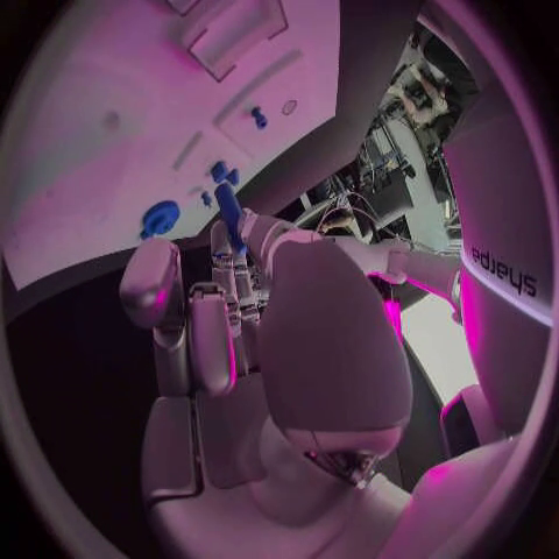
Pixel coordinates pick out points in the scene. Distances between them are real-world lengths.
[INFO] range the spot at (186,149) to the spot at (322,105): 20.9cm
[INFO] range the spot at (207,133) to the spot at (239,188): 17.1cm
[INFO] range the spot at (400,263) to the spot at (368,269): 11.9cm
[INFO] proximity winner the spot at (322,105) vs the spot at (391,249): the spot at (322,105)
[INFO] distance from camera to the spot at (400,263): 40.1cm
